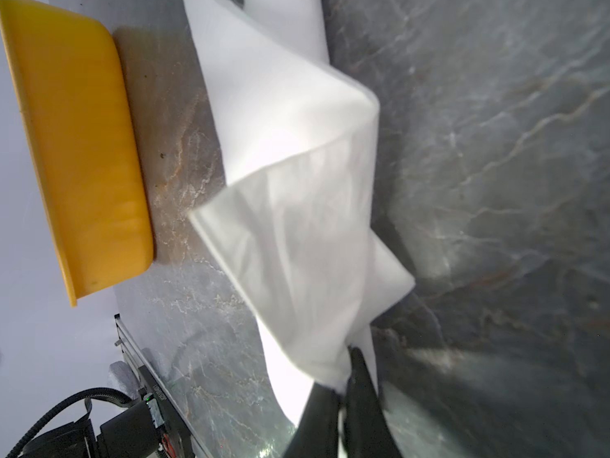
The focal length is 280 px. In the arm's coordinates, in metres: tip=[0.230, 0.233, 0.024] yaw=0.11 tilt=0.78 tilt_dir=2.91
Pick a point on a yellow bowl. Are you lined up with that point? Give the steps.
Yellow bowl: at (62, 56)
Spot straight below the gripper: (360, 345)
Error right in the image ≈ -0.251 m
Error up in the image ≈ 0.126 m
Image right, in the arm's axes = (cos(yaw), sin(yaw)) = (cos(0.11), sin(0.11)) = (0.994, 0.110)
Image up, in the arm's axes = (-sin(yaw), cos(yaw)) = (-0.110, 0.994)
Move = error right × image right + error up × image up = -0.251 × (0.994, 0.110) + 0.126 × (-0.110, 0.994) = (-0.263, 0.098) m
Goal = tip + move = (0.230, 0.233) + (-0.263, 0.098) = (-0.033, 0.331) m
Length of the move = √((-0.263)² + 0.098²) = 0.281 m
Lined up (within 0.02 m)? 0.281 ≥ 0.02, so no
